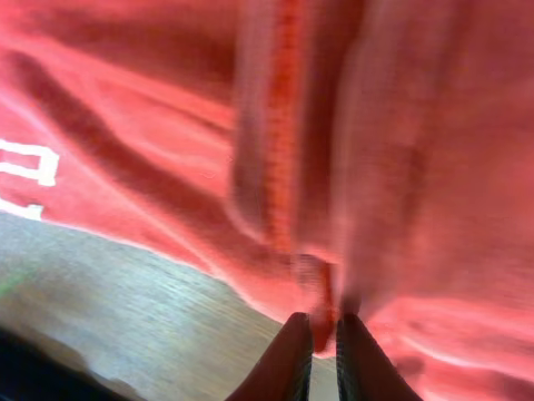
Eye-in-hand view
Shift needed to aim at the red cloth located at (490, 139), excluding any forward motion in centimeters? Use signs: + is right and up. -> 3.2, 5.3
Depth reading at the red cloth in centimeters? -> 6.8
